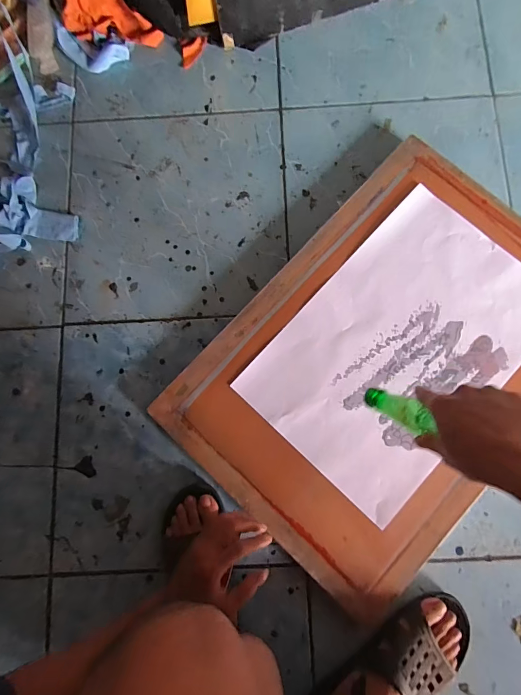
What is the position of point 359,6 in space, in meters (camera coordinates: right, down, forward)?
(0.197, -0.671, 0.706)

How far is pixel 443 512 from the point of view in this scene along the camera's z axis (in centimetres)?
53.7

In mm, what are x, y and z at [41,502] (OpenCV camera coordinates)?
(-354, 251, 600)

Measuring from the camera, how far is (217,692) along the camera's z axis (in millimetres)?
159

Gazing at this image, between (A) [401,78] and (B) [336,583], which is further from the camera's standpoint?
(A) [401,78]

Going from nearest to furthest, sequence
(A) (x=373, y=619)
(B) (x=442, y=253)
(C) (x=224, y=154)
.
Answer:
(A) (x=373, y=619)
(B) (x=442, y=253)
(C) (x=224, y=154)

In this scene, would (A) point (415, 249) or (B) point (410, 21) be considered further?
(B) point (410, 21)

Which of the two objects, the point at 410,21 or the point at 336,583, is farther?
the point at 410,21

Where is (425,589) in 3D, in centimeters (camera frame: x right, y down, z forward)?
(25.5, 37.1, 54.5)

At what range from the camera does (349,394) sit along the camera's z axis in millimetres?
575

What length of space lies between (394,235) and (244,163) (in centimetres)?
30.8

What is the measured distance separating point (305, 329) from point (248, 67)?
533mm

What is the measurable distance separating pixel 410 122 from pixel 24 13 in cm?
76.1

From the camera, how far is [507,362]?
1.857ft

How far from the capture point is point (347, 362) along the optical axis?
584 millimetres

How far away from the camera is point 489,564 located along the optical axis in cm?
54.5

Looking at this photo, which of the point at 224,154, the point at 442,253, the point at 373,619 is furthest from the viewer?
the point at 224,154

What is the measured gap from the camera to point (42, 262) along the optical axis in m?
0.668

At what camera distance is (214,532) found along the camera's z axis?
470 mm

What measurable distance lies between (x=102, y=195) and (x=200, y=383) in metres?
0.403

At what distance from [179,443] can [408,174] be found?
1.975ft

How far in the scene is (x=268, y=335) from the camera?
23.55 inches

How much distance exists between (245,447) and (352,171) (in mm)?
525
